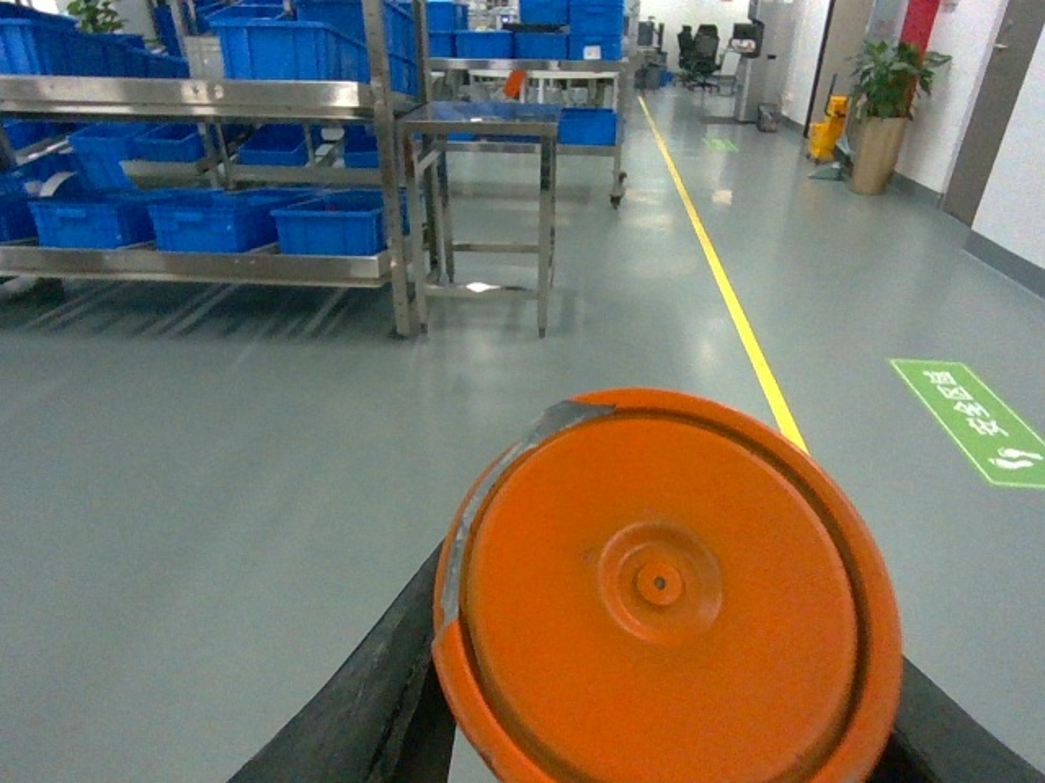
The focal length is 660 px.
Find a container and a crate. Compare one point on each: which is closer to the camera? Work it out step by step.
Container: at (665, 599), depth ≈ 6.7 cm
Crate: at (198, 221), depth ≈ 226.3 cm
Compare the depths: 6.7 < 226.3
Closer: container
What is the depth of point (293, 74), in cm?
194.8
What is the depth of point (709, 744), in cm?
6.2
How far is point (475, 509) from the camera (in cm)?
6.9
